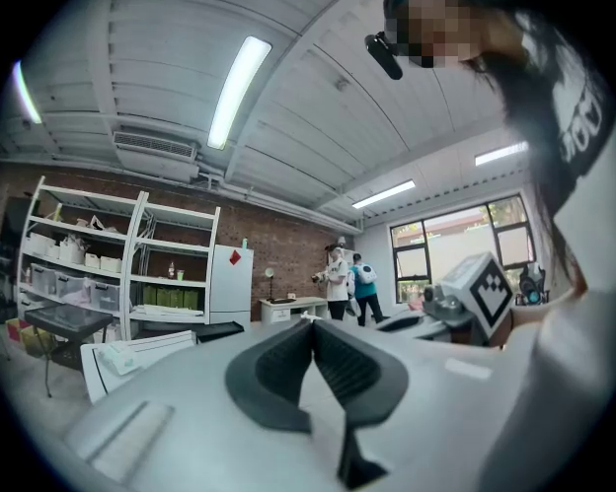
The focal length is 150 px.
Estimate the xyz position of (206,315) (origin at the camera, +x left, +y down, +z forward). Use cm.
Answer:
(118.7, 81.4, 145.8)

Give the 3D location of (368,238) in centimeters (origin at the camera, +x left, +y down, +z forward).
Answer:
(-186.6, -24.3, 438.0)

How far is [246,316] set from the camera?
1798 mm

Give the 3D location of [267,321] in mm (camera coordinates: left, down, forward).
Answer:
(652, 1216, 2177)

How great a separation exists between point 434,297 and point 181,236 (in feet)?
9.078

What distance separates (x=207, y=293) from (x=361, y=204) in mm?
2844

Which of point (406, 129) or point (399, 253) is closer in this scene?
point (406, 129)

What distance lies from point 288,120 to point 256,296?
8.869 ft

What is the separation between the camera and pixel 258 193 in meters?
2.435

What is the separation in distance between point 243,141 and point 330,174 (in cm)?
150.9

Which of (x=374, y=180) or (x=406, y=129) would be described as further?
(x=374, y=180)

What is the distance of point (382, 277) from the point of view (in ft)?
12.862

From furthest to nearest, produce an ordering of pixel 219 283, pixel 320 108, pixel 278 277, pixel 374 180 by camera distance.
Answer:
pixel 278 277
pixel 374 180
pixel 219 283
pixel 320 108

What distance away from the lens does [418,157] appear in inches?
65.45

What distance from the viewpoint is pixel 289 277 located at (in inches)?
118.67

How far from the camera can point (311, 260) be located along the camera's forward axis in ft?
11.375

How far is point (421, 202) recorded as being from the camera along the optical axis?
315.3 centimetres

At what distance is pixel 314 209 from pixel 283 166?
1.476m

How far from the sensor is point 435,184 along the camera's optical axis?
8.000 ft

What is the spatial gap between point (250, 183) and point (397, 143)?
2615mm

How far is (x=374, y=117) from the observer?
4.433ft

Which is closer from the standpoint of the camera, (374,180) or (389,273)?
(374,180)

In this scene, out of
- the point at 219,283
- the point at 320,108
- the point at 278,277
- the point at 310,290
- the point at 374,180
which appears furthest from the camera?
the point at 310,290
